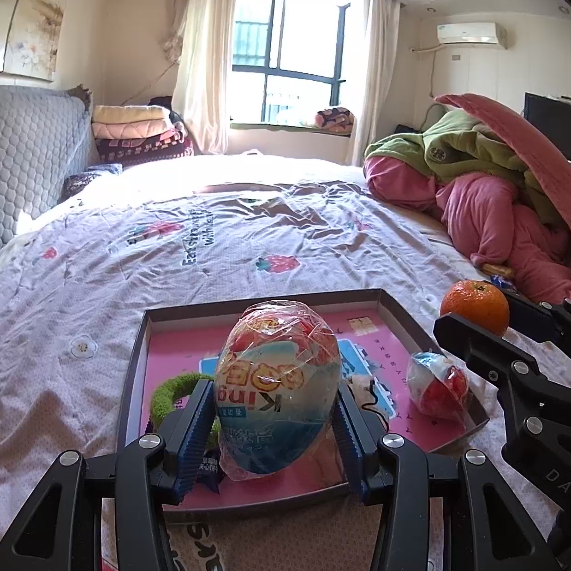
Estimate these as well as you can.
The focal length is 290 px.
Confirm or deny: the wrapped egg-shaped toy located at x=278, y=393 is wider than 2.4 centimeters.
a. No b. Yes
b.
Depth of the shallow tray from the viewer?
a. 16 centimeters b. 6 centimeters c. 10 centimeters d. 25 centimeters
d.
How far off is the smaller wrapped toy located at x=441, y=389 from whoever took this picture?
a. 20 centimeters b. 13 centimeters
a.
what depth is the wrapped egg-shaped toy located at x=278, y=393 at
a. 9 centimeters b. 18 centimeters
a.
